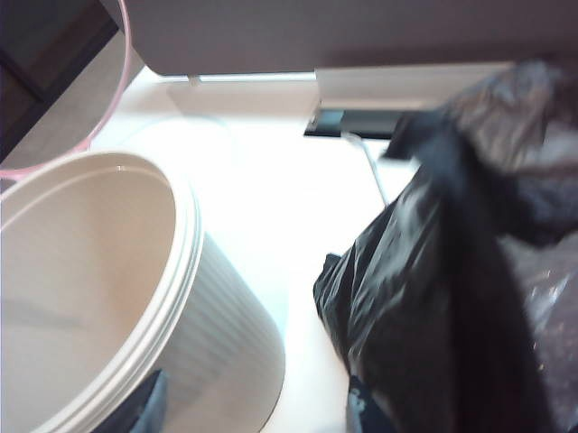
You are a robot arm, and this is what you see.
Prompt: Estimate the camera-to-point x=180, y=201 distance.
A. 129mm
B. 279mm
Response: B.

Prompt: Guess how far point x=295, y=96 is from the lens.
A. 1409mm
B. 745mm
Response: B.

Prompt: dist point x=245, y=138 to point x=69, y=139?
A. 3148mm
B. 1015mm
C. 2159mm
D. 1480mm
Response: C.

